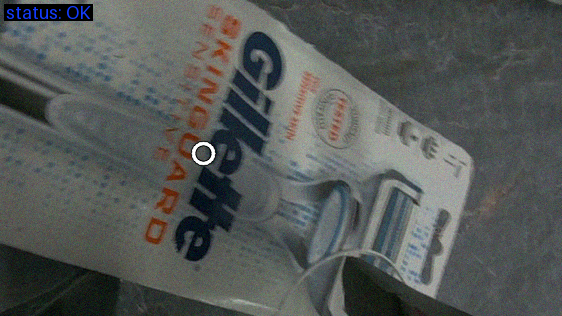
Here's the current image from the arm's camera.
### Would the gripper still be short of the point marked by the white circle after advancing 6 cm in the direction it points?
Nope.

